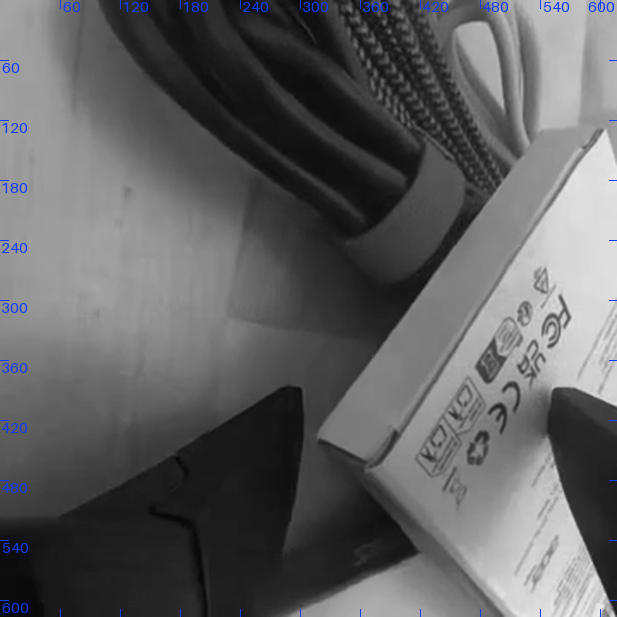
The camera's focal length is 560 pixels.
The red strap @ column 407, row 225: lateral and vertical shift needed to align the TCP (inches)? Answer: It needs 0.2 inches to the left and 1.4 inches up.
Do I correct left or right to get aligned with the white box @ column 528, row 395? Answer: Going by the photo, right.
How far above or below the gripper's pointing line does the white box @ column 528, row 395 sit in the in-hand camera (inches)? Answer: Offset is 0.3 inches up.
